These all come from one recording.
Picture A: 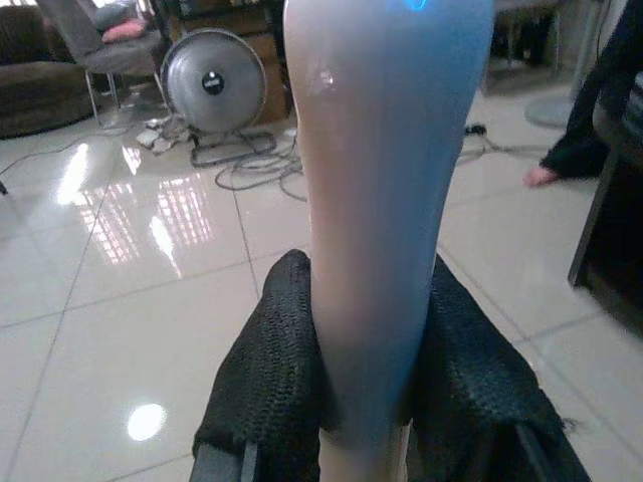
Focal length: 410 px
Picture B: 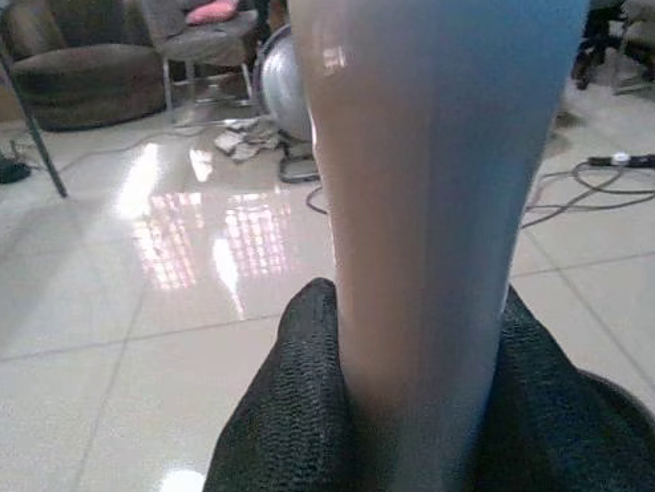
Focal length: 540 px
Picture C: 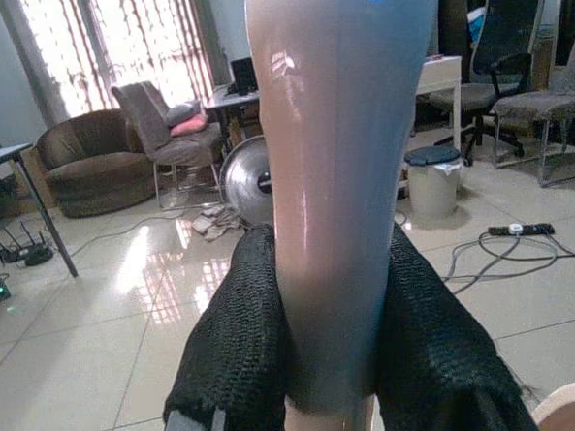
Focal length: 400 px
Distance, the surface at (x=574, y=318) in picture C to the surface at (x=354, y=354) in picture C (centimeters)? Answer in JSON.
{"answer_cm": 128.8}
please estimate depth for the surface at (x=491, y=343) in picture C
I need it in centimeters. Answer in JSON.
{"answer_cm": 6.7}
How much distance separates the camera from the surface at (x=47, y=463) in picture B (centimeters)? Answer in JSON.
{"answer_cm": 96.7}
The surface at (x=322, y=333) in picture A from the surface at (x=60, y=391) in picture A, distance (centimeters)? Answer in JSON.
{"answer_cm": 102.2}
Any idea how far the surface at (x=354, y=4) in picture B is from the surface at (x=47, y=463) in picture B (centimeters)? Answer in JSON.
{"answer_cm": 110.4}
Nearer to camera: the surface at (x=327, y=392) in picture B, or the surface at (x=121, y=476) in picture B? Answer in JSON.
{"answer": "surface at (x=327, y=392) in picture B"}
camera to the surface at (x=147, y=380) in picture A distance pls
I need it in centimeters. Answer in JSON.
{"answer_cm": 85.6}
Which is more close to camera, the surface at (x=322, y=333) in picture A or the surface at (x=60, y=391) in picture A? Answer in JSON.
{"answer": "surface at (x=322, y=333) in picture A"}
